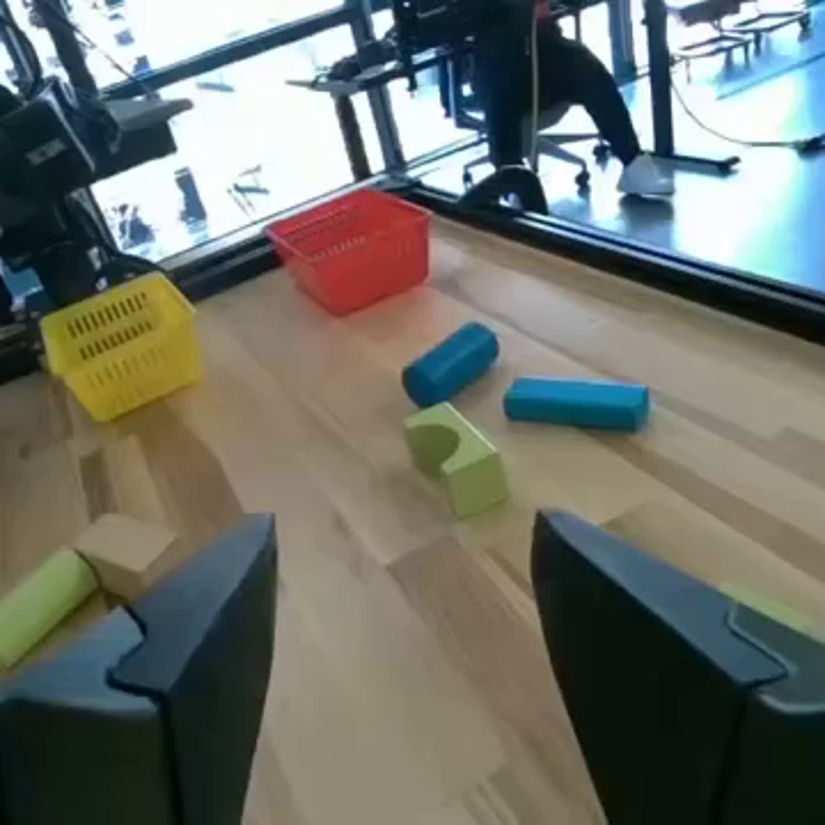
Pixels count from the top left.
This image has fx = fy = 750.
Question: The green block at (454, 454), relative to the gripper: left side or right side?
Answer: right

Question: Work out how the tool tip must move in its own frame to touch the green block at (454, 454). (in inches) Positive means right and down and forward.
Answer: (2, 4, 10)

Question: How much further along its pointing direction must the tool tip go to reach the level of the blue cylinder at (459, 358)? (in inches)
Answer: 14

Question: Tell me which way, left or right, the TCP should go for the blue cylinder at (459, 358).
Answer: right

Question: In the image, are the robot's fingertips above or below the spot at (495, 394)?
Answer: below

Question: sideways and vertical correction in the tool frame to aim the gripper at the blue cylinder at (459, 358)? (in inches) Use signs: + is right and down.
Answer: (2, 3)

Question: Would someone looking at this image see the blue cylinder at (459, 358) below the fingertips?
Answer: no

